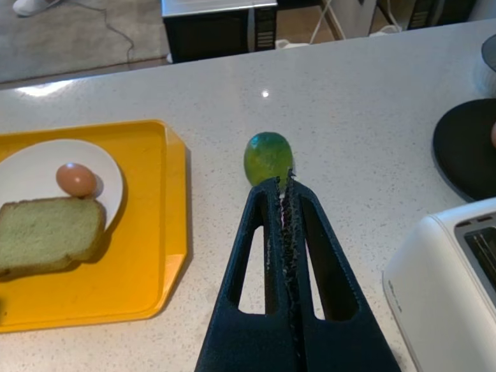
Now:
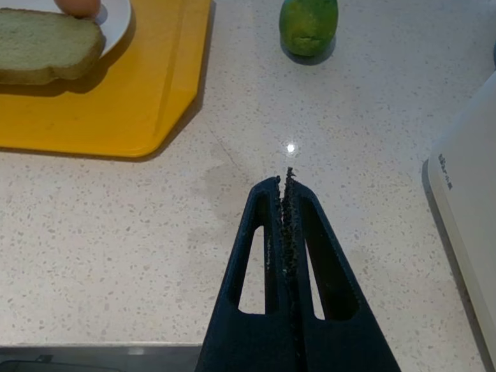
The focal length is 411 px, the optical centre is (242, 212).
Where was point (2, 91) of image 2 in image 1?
[31, 273]
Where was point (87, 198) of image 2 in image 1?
[114, 360]
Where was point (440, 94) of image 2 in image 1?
[390, 201]
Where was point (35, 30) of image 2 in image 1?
[49, 220]
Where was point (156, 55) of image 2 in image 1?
[149, 213]
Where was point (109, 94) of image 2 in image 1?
[117, 259]
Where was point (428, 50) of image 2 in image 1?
[374, 160]
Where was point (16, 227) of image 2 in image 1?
out of view
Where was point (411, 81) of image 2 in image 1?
[363, 194]
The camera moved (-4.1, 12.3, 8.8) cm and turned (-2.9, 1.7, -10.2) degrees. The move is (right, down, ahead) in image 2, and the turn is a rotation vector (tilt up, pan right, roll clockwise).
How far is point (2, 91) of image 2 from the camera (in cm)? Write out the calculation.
Match in image 1: (31, 273)
Lens distortion: small
Without the rotation = (31, 273) rotated by (2.9, -1.7, 10.2) degrees = (11, 213)
Parallax in y = 213 − 91 = 122 px
Pixels from centre = 213 − 212 = 1 px
Depth = (focal length × move down − pixels from centre × move ahead) ÷ parallax = (411 × 12.3 − 1 × 8.8) ÷ 122 = (5055.3 − 8.8) ÷ 122 = 5046.5 ÷ 122 = 41.4 cm
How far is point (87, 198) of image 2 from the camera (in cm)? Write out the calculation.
Match in image 1: (114, 360)
Lens distortion: small
Without the rotation = (114, 360) rotated by (2.9, -1.7, 10.2) degrees = (80, 313)
Parallax in y = 313 − 198 = 115 px
Pixels from centre = 313 − 212 = 101 px
Depth = (focal length × move down − pixels from centre × move ahead) ÷ parallax = (411 × 12.3 − 101 × 8.8) ÷ 115 = (5055.3 − 888.8) ÷ 115 = 4166.5 ÷ 115 = 36.2 cm
